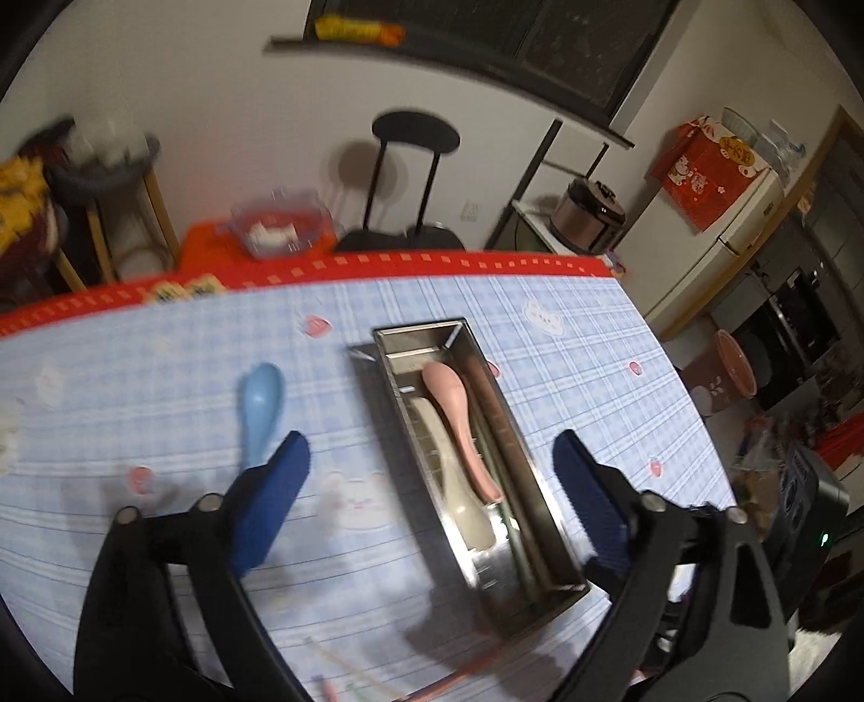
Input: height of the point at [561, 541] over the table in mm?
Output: 36 mm
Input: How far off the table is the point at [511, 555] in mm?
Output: 0 mm
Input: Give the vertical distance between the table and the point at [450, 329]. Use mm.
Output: 33 mm
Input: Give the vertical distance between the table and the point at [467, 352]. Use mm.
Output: 28 mm
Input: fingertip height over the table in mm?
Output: 146 mm
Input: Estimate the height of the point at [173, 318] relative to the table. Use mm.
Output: 0 mm
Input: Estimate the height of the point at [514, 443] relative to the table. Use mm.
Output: 32 mm
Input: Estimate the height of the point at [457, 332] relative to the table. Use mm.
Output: 29 mm
